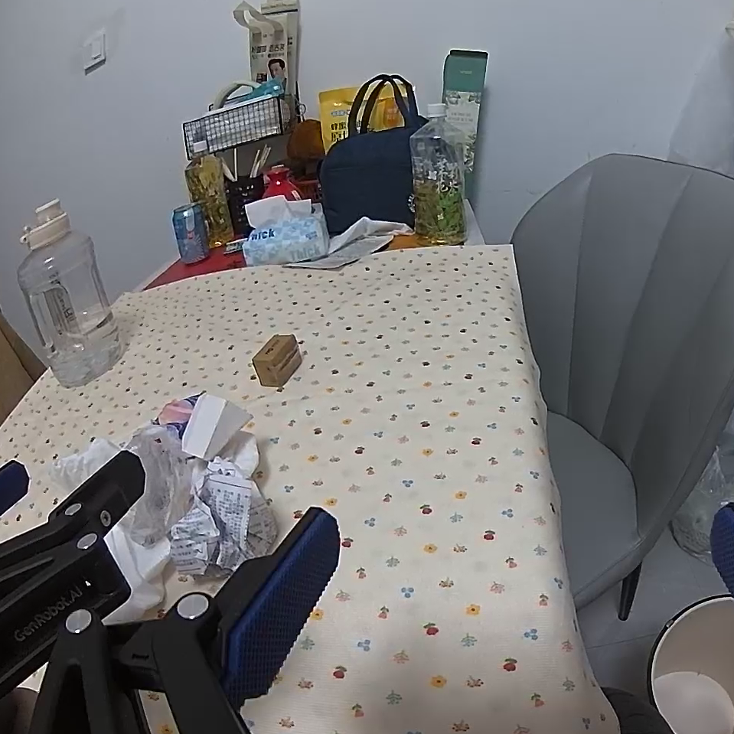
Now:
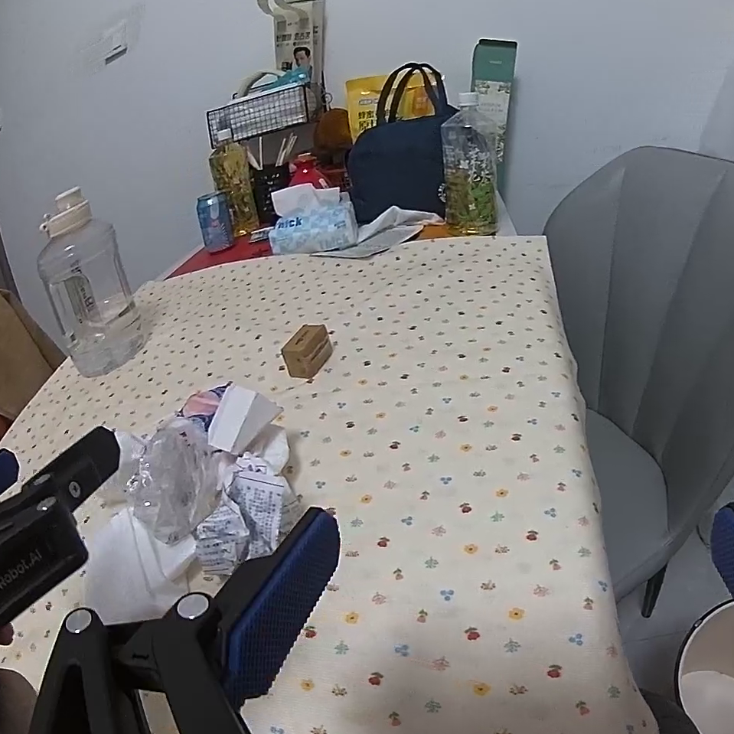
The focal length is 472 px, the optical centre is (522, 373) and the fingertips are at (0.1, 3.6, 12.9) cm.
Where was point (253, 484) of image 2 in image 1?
[223, 486]
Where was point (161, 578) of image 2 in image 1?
[138, 579]
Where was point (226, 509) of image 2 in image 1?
[197, 511]
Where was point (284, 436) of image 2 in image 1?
[254, 442]
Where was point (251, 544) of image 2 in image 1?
[222, 544]
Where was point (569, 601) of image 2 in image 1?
[525, 598]
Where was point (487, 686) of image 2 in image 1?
[444, 679]
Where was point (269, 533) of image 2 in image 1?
[237, 533]
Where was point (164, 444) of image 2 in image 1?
[140, 450]
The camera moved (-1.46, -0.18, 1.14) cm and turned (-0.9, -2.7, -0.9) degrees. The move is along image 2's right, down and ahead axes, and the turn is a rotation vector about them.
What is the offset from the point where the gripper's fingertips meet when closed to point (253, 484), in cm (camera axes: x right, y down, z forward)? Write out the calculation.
Match in image 1: (223, 486)
Lens distortion: too large to triangulate
Depth: about 22.5 cm
Right of the camera: about -14.9 cm
Down from the camera: about 6.1 cm
From the fingertips = (right, down, depth) - fingertips = (-14.9, 6.1, 22.5) - (0.1, 3.6, 12.9) = (-15.0, 2.5, 9.6) cm
Between the fingers? no
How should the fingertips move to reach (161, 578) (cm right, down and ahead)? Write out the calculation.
Match in image 1: (138, 579)
Lens distortion: too large to triangulate
Depth: about 20.3 cm
Right of the camera: about -21.9 cm
Down from the camera: about 12.5 cm
From the fingertips = (right, down, depth) - fingertips = (-21.9, 12.5, 20.3) - (0.1, 3.6, 12.9) = (-22.0, 8.9, 7.4) cm
Between the fingers? no
